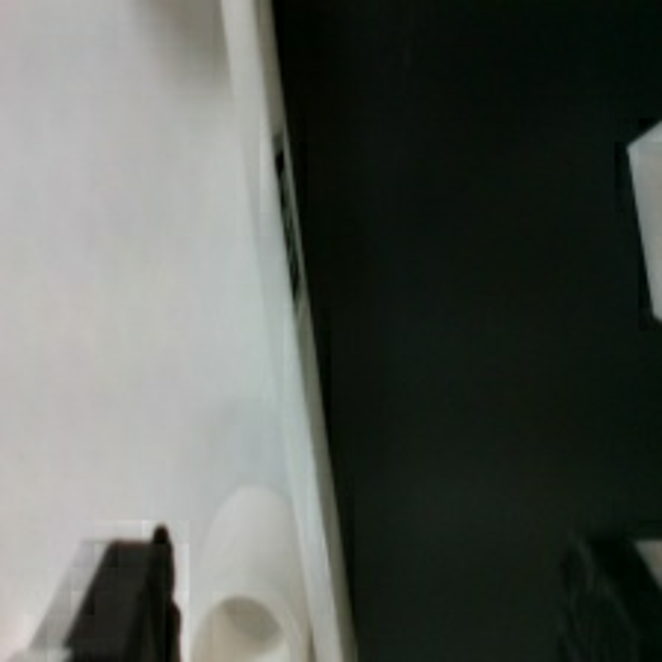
Next, the distance between pixel (616, 214) and pixel (119, 341). Measure in cm.
approximately 14.1 cm

Next, the distance between pixel (430, 87) and pixel (137, 252). Measure in cm.
approximately 8.4 cm

Next, the distance between pixel (75, 539) and pixel (580, 75). Measure in cm.
approximately 16.4 cm

From the camera's point of view, is pixel (75, 539) more than 30 cm away?
no

